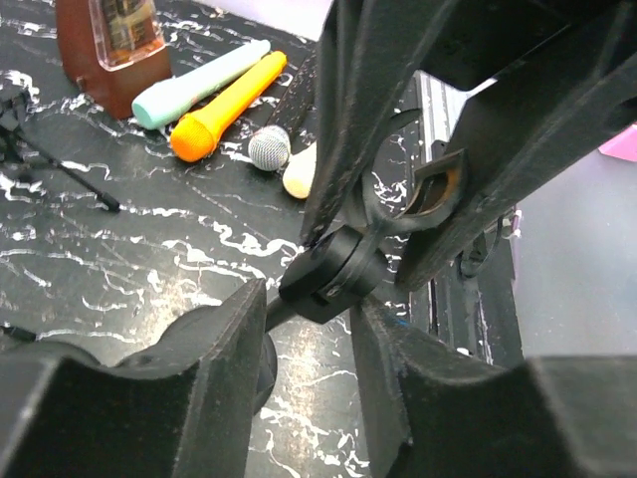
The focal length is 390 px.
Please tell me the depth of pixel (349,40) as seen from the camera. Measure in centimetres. About 11.3 cm
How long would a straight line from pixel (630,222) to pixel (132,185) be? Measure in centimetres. About 79.9 cm
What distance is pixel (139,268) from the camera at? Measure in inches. About 15.4 in
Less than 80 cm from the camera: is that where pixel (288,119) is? Yes
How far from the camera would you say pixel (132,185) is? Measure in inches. About 16.9 in
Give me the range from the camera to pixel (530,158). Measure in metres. About 0.102 m
